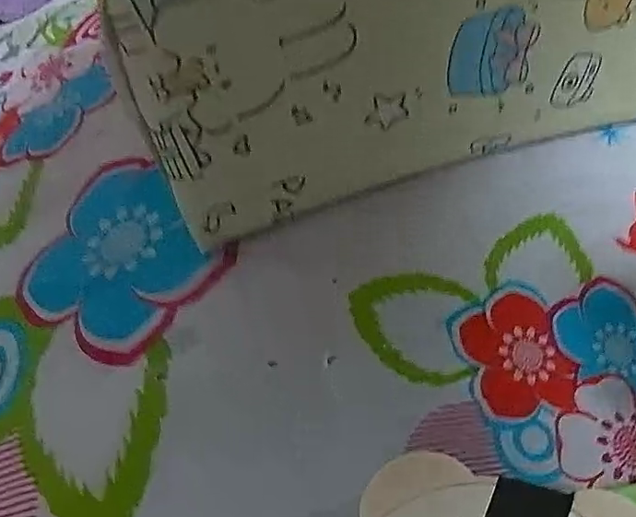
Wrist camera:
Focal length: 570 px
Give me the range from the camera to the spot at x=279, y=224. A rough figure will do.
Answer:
19 centimeters
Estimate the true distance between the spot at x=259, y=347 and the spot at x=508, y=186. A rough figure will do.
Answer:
10 centimeters
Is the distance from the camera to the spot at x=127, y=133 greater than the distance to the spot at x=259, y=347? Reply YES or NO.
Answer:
YES
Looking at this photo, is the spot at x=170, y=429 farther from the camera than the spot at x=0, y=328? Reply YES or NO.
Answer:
NO
